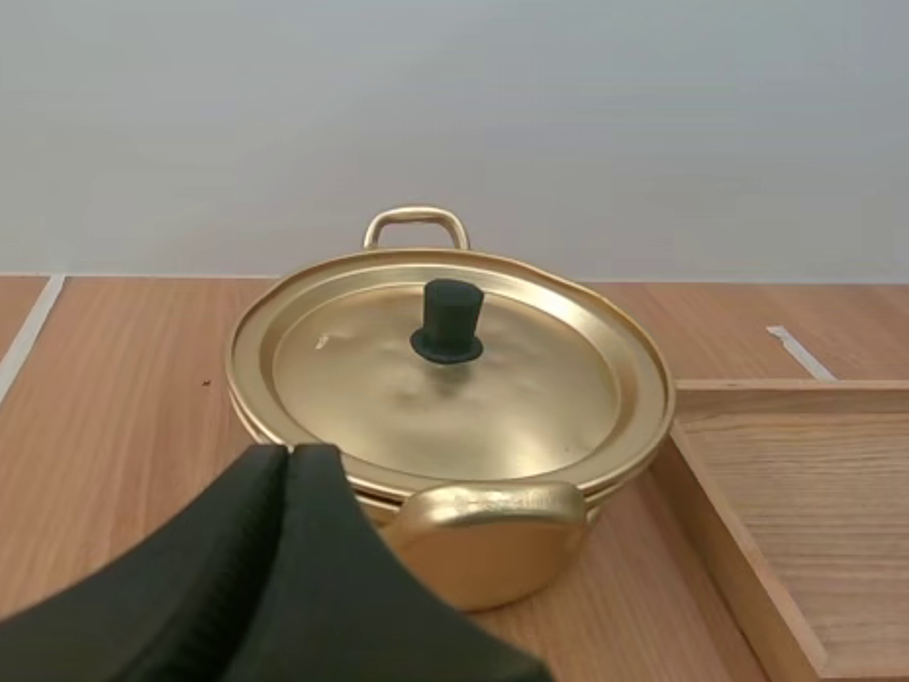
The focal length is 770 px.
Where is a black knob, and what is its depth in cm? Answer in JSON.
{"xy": [445, 340], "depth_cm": 29.0}
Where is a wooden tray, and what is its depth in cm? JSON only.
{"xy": [827, 500], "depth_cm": 32.9}
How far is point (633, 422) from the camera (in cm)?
26.7
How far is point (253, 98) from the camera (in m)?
0.449
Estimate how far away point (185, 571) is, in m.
0.078
